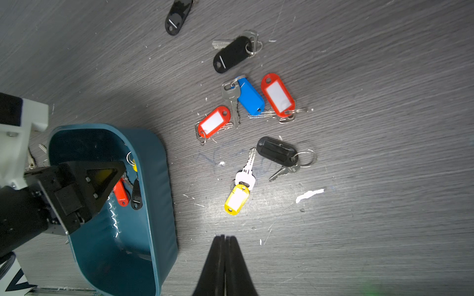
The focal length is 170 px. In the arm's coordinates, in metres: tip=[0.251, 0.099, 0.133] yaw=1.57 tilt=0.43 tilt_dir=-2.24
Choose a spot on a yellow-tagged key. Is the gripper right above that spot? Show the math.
Yellow-tagged key: at (237, 198)
Going straight down, the gripper lands at: (264, 171)
Gap right in the picture ~ -0.033 m
Gap up in the picture ~ -0.038 m
Picture right, in the arm's axes = (cos(yaw), sin(yaw)) = (cos(1.57), sin(1.57)) = (0.001, 1.000)
Picture up, in the arm's axes = (-sin(yaw), cos(yaw)) = (-1.000, 0.001)
Move = gap right * picture right + gap up * picture up = -0.033 * (0.001, 1.000) + (-0.038) * (-1.000, 0.001) = (0.038, -0.033) m
Target = tip + move = (0.251, 0.099) + (0.038, -0.033) = (0.289, 0.066) m
Distance to move = sqrt(0.038**2 + (-0.033)**2) = 0.050 m
Lined up (within 0.02 m)? 0.050 >= 0.02, so no
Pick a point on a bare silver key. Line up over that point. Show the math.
Bare silver key: at (231, 88)
Going straight down, the gripper lands at: (264, 171)
Gap right in the picture ~ -0.043 m
Gap up in the picture ~ 0.094 m
Picture right, in the arm's axes = (cos(yaw), sin(yaw)) = (cos(1.57), sin(1.57)) = (0.001, 1.000)
Picture up, in the arm's axes = (-sin(yaw), cos(yaw)) = (-1.000, 0.001)
Move = gap right * picture right + gap up * picture up = -0.043 * (0.001, 1.000) + 0.094 * (-1.000, 0.001) = (-0.094, -0.043) m
Target = tip + move = (0.251, 0.099) + (-0.094, -0.043) = (0.157, 0.056) m
Distance to move = sqrt((-0.094)**2 + (-0.043)**2) = 0.103 m
Lined up before moving (within 0.02 m)? 0.103 >= 0.02, so no
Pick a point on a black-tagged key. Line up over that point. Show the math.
Black-tagged key: at (272, 149)
Going straight down, the gripper lands at: (264, 171)
Gap right in the picture ~ 0.009 m
Gap up in the picture ~ 0.028 m
Picture right, in the arm's axes = (cos(yaw), sin(yaw)) = (cos(1.57), sin(1.57)) = (0.001, 1.000)
Picture up, in the arm's axes = (-sin(yaw), cos(yaw)) = (-1.000, 0.001)
Move = gap right * picture right + gap up * picture up = 0.009 * (0.001, 1.000) + 0.028 * (-1.000, 0.001) = (-0.028, 0.009) m
Target = tip + move = (0.251, 0.099) + (-0.028, 0.009) = (0.223, 0.108) m
Distance to move = sqrt((-0.028)**2 + 0.009**2) = 0.029 m
Lined up before moving (within 0.02 m)? 0.029 >= 0.02, so no
